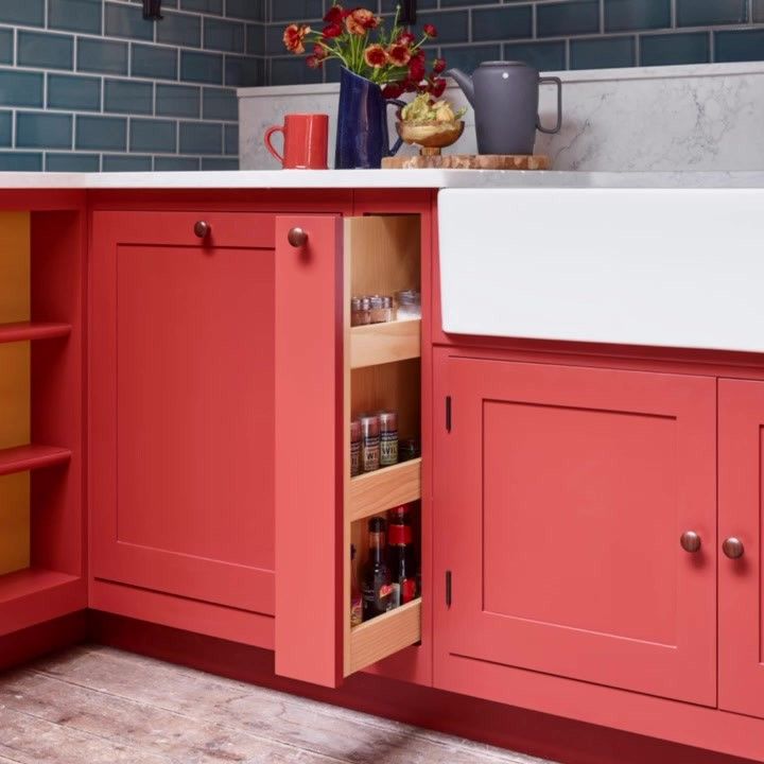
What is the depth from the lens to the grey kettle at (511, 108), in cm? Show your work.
Edge pixels: (452, 78), (560, 78)
Actual size parallel to the image plane ~ 22.3 cm
Size in pixels = 560 - 452 = 108 px
Focal length ~ 1320 px
Depth = focal length * actual size / size in pixels = 1320 * 22.3 / 108 = 272.6 cm
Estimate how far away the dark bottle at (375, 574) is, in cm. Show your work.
Edge pixels: (377, 517), (377, 616)
Actual size parallel to the image plane ~ 17.2 cm
Size in pixels = 616 - 517 = 99 px
Depth = focal length * actual size / size in pixels = 1320 * 17.2 / 99 = 229.3 cm
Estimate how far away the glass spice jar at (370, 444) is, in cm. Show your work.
Edge pixels: (369, 415), (370, 471)
Actual size parallel to the image plane ~ 9.5 cm
Size in pixels = sqrt((370 - 369)**2 + (471 - 415)**2) = 56 px
Depth = focal length * actual size / size in pixels = 1320 * 9.5 / 56 = 223.9 cm
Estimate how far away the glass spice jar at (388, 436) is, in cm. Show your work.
Edge pixels: (388, 412), (388, 466)
Actual size parallel to the image plane ~ 9.4 cm
Size in pixels = 466 - 412 = 54 px
Depth = focal length * actual size / size in pixels = 1320 * 9.4 / 54 = 229.8 cm
